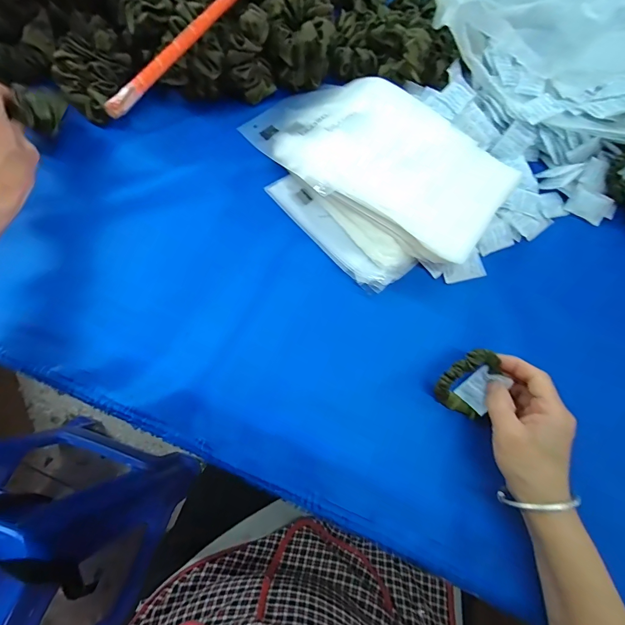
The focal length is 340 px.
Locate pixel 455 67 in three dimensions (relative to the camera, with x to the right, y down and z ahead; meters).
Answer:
(0.177, -0.303, 0.426)

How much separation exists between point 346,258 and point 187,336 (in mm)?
190

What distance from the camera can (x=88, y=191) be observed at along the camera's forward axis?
39.6 cm

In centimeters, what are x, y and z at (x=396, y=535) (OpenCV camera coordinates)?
(7.6, 20.2, 31.1)

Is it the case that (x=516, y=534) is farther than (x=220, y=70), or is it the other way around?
(x=220, y=70)

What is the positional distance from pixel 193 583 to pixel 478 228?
48.5 cm

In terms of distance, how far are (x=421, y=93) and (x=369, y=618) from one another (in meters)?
0.620

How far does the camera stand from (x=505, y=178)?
1.219ft

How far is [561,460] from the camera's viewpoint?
28.3 cm

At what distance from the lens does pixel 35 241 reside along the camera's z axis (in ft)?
1.230

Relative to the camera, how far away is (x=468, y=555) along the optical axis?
307mm

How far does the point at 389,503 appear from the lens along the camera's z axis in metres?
0.321

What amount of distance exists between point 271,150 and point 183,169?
11.0cm

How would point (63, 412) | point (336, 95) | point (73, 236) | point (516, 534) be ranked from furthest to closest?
point (63, 412), point (336, 95), point (73, 236), point (516, 534)

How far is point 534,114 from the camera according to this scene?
0.410 meters

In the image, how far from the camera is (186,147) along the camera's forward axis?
16.78 inches

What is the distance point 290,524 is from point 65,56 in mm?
623

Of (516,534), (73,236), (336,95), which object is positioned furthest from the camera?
(336,95)

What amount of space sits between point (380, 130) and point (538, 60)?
0.251 m

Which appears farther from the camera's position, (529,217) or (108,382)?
(529,217)

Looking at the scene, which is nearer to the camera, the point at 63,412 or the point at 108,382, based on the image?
the point at 108,382

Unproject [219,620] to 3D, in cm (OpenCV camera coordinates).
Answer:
(-8.9, 29.3, 32.7)

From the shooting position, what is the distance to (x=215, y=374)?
35.2cm
